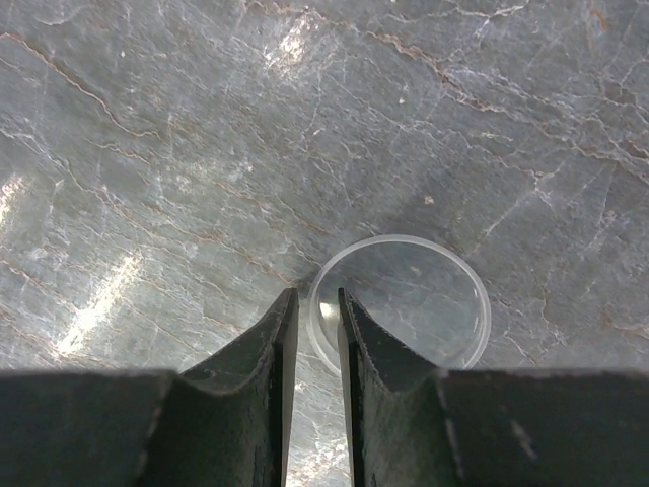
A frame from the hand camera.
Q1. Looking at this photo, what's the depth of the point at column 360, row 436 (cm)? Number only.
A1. 9.3

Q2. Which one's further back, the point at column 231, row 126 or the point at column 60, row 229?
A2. point at column 60, row 229

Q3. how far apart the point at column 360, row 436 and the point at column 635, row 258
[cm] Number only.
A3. 11.0

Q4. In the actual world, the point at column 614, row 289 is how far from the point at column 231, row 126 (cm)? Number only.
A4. 14.4

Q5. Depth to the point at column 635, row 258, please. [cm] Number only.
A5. 13.0

